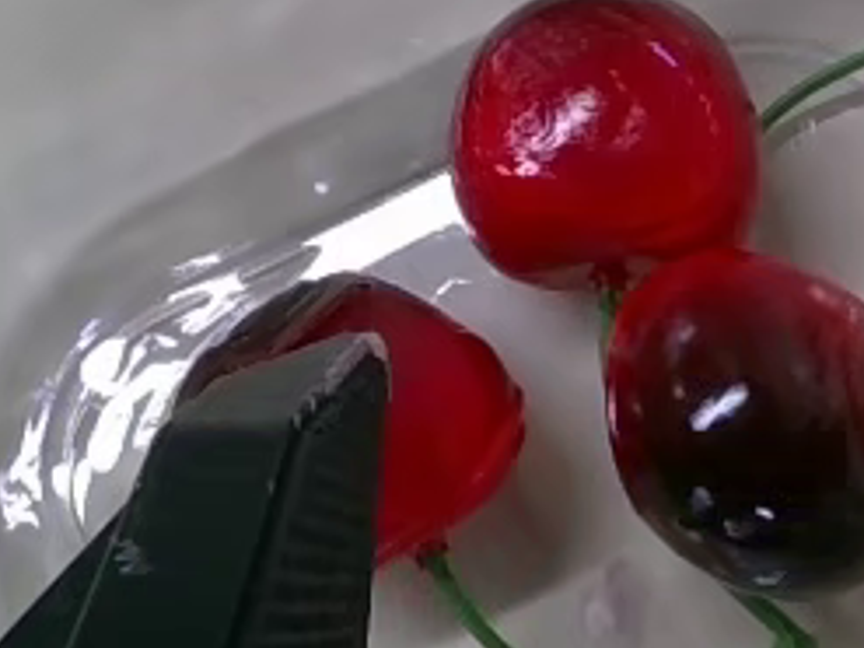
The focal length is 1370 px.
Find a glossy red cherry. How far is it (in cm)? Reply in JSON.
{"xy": [764, 411], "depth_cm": 11.7}
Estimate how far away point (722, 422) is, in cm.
11.7
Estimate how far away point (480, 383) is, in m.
0.130
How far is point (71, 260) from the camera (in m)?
0.158
